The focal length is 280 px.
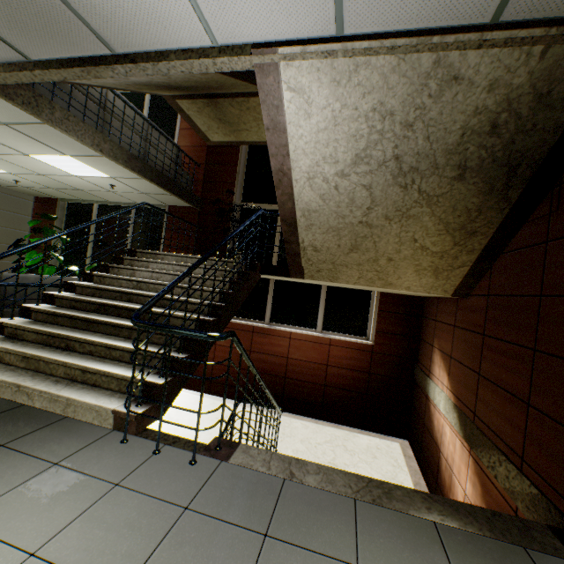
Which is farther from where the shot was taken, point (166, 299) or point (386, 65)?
point (166, 299)

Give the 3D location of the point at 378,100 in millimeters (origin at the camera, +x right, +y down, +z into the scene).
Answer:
(809, -1518, 2363)

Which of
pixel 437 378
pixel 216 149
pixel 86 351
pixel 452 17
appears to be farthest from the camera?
pixel 216 149

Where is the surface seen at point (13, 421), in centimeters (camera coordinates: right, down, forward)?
(-223, 116, 234)

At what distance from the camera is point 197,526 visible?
62.2 inches

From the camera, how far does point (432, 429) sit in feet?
16.3

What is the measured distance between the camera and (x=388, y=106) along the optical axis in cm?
238

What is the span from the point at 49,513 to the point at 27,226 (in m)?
10.8

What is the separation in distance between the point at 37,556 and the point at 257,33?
11.2ft

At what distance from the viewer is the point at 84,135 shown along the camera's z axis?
432 cm

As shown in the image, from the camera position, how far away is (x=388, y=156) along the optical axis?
8.96ft

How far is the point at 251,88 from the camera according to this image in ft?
15.9

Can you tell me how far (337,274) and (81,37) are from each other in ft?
12.6

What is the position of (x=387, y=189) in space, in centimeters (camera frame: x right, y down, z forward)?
(113, -100, 302)

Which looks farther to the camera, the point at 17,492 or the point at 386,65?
the point at 386,65

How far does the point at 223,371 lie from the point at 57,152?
231 inches

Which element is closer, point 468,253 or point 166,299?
point 468,253

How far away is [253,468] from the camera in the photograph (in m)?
2.13

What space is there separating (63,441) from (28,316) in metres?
2.50

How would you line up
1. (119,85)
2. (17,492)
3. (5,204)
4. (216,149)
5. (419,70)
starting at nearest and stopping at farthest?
1. (17,492)
2. (419,70)
3. (119,85)
4. (216,149)
5. (5,204)

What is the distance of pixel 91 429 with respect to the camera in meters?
2.37

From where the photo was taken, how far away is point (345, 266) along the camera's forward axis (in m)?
4.25

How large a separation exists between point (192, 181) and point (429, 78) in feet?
22.1
